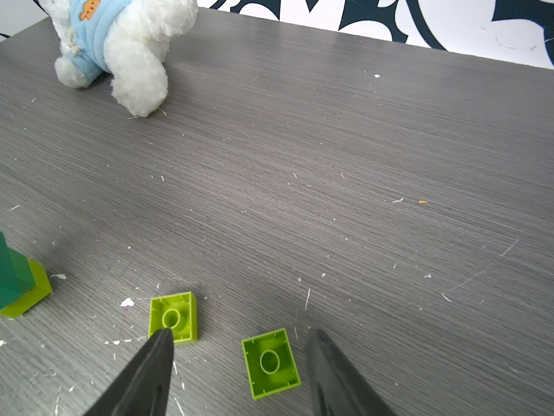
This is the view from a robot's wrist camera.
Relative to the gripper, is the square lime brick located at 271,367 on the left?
No.
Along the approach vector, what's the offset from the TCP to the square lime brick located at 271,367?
Looks like 0.034 meters.
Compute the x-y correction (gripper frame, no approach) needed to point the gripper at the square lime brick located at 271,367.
Go 0.018 meters to the right and 0.073 meters down.
